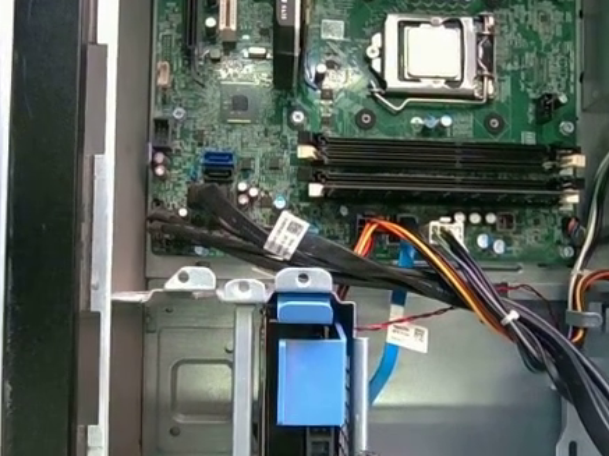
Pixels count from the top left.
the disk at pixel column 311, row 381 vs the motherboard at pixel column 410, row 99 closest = the disk
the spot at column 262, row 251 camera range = 24.9 cm
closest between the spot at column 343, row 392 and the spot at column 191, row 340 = the spot at column 343, row 392
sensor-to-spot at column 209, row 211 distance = 26.2 cm
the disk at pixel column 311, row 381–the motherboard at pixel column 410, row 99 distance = 20.6 cm
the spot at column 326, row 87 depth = 32.1 cm
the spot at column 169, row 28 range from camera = 31.9 cm
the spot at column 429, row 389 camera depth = 32.5 cm
